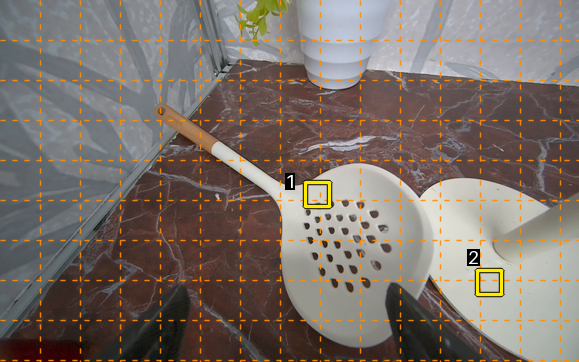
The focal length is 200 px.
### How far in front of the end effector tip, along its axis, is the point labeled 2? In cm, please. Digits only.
4.0

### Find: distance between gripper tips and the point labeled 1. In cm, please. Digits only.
9.8

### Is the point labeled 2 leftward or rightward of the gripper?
right

